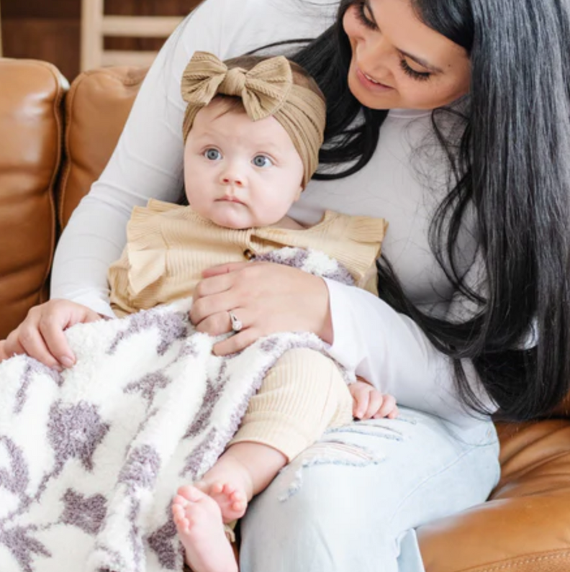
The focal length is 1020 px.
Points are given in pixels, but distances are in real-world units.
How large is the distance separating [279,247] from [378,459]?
339 mm

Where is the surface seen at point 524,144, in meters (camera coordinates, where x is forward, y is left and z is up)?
(1.29, -0.30, 0.18)

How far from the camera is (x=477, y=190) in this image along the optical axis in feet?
4.38

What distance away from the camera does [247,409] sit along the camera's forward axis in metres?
1.20

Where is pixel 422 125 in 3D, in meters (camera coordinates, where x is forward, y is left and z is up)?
(1.46, -0.20, 0.23)

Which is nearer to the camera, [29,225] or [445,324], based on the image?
[445,324]

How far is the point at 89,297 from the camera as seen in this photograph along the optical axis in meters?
1.40

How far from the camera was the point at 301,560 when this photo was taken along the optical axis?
1.07m

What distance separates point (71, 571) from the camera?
1118mm

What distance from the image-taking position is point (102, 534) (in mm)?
1087

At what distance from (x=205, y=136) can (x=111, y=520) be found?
511mm

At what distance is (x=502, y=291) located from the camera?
1339mm

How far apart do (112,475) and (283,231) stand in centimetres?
40

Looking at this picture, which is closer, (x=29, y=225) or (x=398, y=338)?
(x=398, y=338)

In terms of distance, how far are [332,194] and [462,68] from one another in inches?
11.0

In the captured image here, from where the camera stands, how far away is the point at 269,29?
1531 millimetres

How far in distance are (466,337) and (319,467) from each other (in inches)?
13.7

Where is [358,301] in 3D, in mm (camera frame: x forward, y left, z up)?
(1353, -96, -21)

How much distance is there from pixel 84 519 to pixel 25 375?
0.19 meters

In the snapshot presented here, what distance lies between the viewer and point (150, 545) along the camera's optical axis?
1.12m

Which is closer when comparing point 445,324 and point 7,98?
point 445,324
